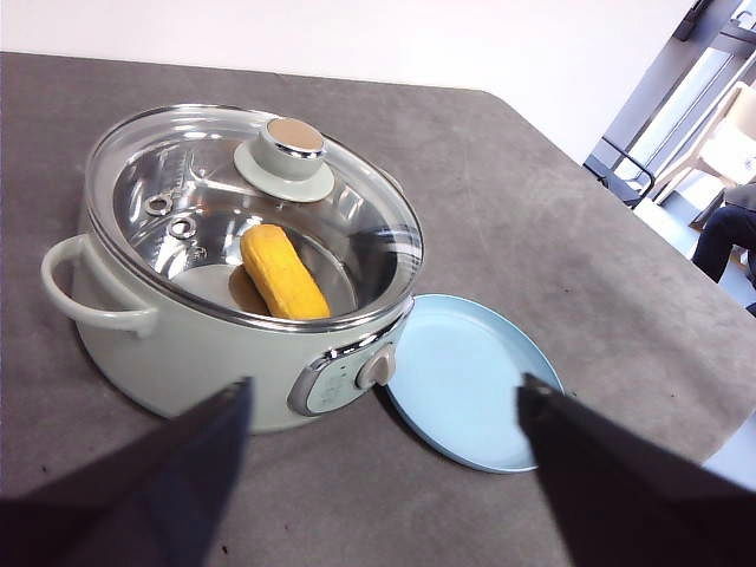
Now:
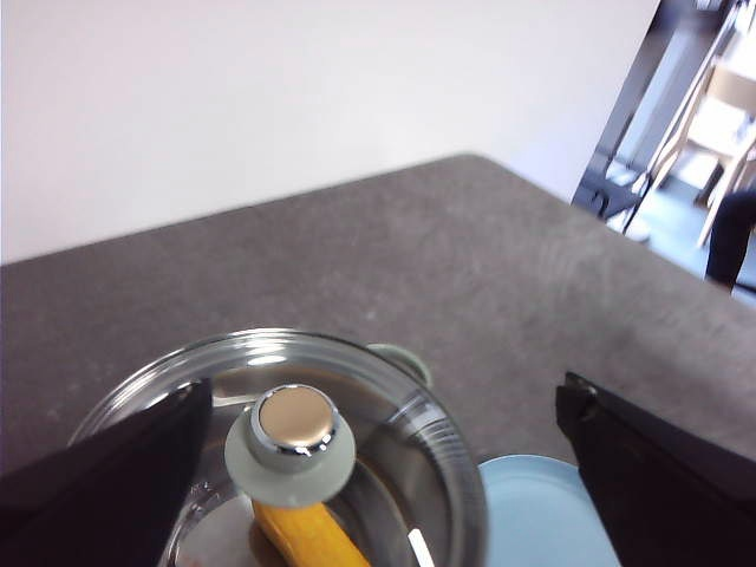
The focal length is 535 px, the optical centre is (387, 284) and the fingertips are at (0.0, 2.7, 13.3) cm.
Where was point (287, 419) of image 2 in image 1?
[288, 135]
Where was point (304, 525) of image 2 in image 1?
[278, 258]
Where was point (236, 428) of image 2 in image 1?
[246, 142]
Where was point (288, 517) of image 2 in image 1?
[266, 247]
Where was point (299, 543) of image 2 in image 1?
[272, 269]
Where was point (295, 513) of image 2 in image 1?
[272, 243]
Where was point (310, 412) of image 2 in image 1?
[305, 139]
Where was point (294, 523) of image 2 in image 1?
[270, 255]
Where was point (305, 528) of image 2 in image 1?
[279, 261]
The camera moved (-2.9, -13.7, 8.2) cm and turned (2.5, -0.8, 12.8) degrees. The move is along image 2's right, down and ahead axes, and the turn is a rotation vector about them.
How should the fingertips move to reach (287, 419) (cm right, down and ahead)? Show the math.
Same point in image 1: (288, 135)
Lens distortion: small
Corrected for the turn = (288, 135) rotated by (-2.5, 0.8, -12.8) degrees = (269, 184)
Disparity in y = 184 - 419 = -235 px
Pixels from centre = 184 - 284 = -100 px
Depth = (focal length × move down - pixels from centre × move ahead) / disparity = (535 × (-13.7) - (-100) × 8.2) / (-235) = (-7329.5 - (-820)) / (-235) = -6509.5 / (-235) = 27.7 cm
Right of the camera = (x - centre x) × depth / focal length = (287 - 387) × 27.7 / 535 = -5.2 cm
Down from the camera = (y - centre y) × depth / focal length = (419 - 284) × 27.7 / 535 = 7.0 cm
Offset = (right, down, depth) - fingertips = (-5.2, 7.0, 27.7) - (0.0, 2.7, 13.3) = (-5.2, 4.3, 14.4) cm
If I closed now, would that point be between the fingertips? no
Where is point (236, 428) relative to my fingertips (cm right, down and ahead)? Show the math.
Same point in image 1: (246, 142)
Lens distortion: small
Corrected for the turn = (246, 142) rotated by (-2.5, 0.8, -12.8) degrees = (230, 200)
Disparity in y = 200 - 428 = -228 px
Pixels from centre = 200 - 284 = -84 px
Depth = (focal length × move down - pixels from centre × move ahead) / disparity = (535 × (-13.7) - (-84) × 8.2) / (-228) = (-7329.5 - (-688.8)) / (-228) = -6640.7 / (-228) = 29.1 cm
Right of the camera = (x - centre x) × depth / focal length = (236 - 387) × 29.1 / 535 = -8.2 cm
Down from the camera = (y - centre y) × depth / focal length = (428 - 284) × 29.1 / 535 = 7.8 cm
Offset = (right, down, depth) - fingertips = (-8.2, 7.8, 29.1) - (0.0, 2.7, 13.3) = (-8.2, 5.1, 15.8) cm
If I closed now, would that point be between the fingertips? no
